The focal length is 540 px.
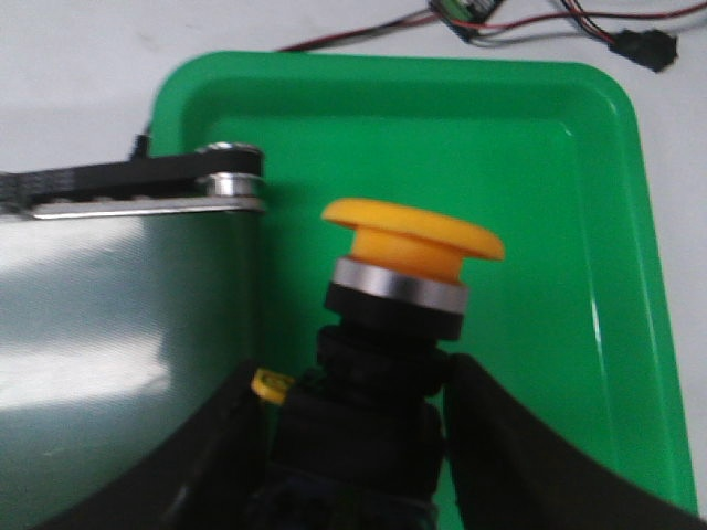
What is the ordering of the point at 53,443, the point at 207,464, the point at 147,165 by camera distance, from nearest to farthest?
the point at 207,464, the point at 53,443, the point at 147,165

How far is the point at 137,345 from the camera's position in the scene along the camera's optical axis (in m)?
0.195

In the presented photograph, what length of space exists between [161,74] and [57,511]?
8.06 inches

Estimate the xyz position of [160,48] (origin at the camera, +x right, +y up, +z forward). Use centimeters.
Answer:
(-9.9, 10.6, 28.6)

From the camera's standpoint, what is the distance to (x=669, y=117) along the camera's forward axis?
355mm

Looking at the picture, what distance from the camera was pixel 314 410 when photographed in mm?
94

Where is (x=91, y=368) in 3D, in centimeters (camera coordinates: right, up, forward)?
(-9.0, -4.0, 19.0)

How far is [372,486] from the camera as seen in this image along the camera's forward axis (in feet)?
0.304

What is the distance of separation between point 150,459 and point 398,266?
0.053m

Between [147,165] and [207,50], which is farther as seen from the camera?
[207,50]

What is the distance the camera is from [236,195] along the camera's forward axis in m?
0.212

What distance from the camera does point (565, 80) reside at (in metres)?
0.306

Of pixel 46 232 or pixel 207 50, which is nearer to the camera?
pixel 46 232

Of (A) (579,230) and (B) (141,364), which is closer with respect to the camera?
(B) (141,364)

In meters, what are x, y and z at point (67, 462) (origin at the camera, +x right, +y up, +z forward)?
(-0.094, -0.070, 0.183)

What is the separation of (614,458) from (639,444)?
17 mm

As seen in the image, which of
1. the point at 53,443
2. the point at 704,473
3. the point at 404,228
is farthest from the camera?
the point at 704,473

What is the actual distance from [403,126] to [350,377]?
0.230 meters

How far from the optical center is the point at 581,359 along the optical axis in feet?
1.016

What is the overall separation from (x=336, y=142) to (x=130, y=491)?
0.243 metres

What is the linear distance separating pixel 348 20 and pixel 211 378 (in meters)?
0.217

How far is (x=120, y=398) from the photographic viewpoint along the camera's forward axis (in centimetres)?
19.1

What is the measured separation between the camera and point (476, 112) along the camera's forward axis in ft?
1.028
